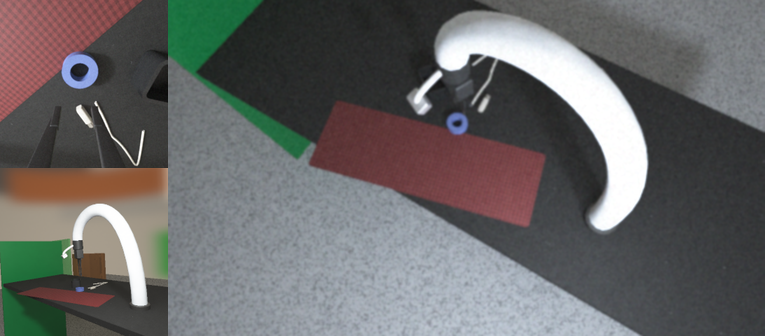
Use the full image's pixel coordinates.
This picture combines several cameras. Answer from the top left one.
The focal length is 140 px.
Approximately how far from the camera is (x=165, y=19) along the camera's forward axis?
0.722ft

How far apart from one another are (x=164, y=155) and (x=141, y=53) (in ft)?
0.952

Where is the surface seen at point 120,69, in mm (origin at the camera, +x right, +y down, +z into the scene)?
(62, -25, 251)

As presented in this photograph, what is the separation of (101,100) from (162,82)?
0.373 feet

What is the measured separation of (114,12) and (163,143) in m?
0.321

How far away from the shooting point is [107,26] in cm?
21.9

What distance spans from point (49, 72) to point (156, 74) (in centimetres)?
16.7

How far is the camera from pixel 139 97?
28.0 centimetres

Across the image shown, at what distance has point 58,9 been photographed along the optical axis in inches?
8.05

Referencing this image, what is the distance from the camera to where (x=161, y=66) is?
19.5cm

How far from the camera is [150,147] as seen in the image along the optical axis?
0.350 metres

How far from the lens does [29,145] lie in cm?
32.9

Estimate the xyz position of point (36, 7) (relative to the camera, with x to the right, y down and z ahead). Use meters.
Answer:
(-0.067, -0.107, 0.202)

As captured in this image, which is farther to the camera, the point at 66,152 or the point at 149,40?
the point at 66,152

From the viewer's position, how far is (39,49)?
228mm
